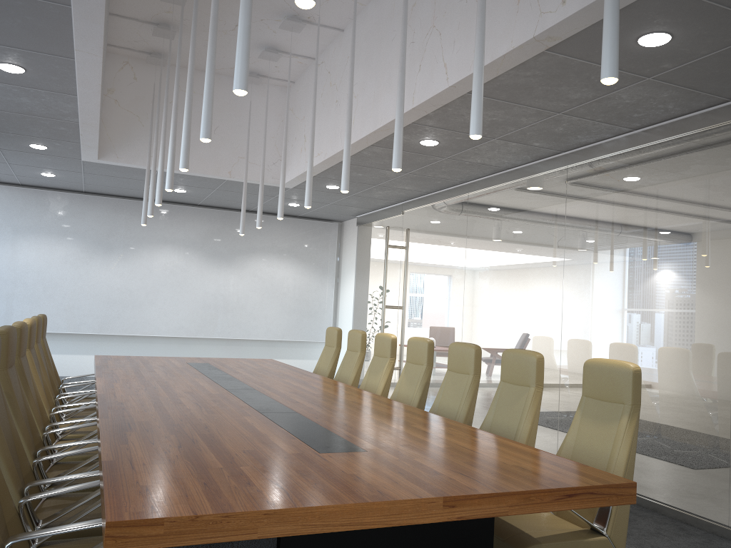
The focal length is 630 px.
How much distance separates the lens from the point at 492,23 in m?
4.63

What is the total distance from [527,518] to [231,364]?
15.4 ft

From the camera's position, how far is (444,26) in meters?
5.31

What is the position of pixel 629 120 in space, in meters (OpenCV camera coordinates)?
(2.42, -1.41, 5.79)

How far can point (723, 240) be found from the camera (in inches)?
204

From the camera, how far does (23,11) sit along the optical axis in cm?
423

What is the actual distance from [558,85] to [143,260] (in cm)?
874

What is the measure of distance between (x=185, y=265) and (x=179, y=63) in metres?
6.56

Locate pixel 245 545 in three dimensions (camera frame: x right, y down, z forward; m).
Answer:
(-0.81, 1.84, 4.29)

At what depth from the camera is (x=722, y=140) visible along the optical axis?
207 inches

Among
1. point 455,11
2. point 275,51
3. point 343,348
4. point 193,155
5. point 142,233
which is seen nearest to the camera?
point 455,11

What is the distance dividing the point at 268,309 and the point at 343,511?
10.3 meters

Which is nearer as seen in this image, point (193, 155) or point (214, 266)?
point (193, 155)

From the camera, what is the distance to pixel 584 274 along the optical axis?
21.8 feet

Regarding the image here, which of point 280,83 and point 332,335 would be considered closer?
point 332,335

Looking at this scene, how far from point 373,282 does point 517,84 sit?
6805 millimetres

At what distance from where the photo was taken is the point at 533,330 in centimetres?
732

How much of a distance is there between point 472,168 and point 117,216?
22.4 ft

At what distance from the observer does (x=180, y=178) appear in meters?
9.61

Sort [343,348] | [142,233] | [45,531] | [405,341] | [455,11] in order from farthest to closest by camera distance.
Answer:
[343,348] > [142,233] > [405,341] > [455,11] > [45,531]

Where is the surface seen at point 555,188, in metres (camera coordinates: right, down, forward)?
(2.14, -0.96, 7.16)

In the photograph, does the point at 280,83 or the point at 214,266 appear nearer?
the point at 280,83

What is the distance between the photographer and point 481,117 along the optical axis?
3.54 meters
